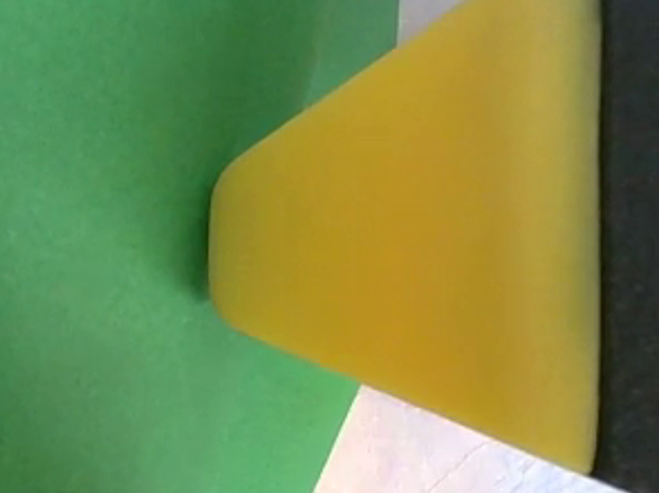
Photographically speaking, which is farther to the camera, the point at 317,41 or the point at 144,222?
the point at 317,41

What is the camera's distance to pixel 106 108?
88 mm

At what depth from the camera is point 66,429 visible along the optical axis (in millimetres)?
87

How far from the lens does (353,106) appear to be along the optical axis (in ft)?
0.25

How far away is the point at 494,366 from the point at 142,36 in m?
0.05

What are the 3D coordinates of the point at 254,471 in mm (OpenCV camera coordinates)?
(-11, 32, 125)

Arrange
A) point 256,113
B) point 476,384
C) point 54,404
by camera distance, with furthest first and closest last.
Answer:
1. point 256,113
2. point 54,404
3. point 476,384

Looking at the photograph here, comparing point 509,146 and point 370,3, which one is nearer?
point 509,146

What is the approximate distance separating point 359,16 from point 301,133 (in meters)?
0.07

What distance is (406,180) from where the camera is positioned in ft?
0.23

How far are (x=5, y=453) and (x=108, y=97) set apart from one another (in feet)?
0.12

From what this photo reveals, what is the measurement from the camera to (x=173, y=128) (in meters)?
0.10

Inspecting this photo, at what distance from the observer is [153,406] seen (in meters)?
0.10

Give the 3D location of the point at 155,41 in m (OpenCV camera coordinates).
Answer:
(-0.018, -0.021, 0.092)

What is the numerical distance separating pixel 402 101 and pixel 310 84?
54 mm

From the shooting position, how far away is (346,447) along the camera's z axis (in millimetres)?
153

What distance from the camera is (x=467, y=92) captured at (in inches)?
2.63

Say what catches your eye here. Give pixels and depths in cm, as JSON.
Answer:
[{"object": "paper", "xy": [110, 247], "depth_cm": 9.0}]
